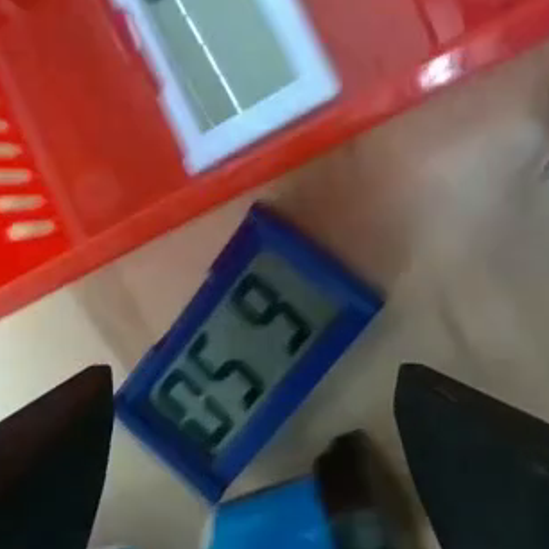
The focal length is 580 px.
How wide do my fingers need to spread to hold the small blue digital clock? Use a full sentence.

Side to side, the width of the small blue digital clock is about 1.3 inches.

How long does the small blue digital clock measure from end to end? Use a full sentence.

Tip to tip, the small blue digital clock measures about 2.4 inches.

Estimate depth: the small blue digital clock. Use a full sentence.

The distance from the camera to the small blue digital clock comes out to 4.9 inches.

